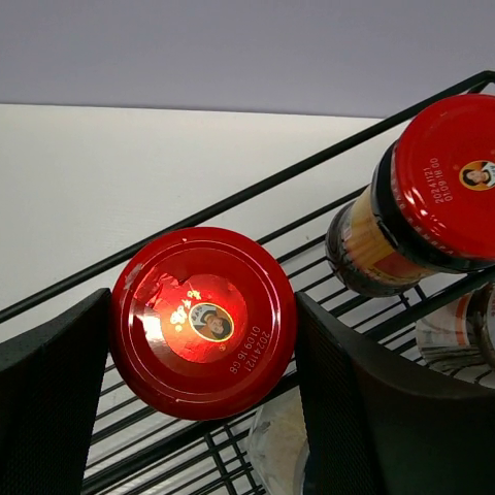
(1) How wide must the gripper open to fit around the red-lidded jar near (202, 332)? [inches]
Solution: around 2.3 inches
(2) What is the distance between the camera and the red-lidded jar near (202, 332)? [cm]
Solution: around 12.8 centimetres
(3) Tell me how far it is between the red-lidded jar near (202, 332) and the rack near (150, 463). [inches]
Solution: around 2.8 inches
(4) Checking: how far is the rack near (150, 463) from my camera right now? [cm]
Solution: around 15.9 centimetres
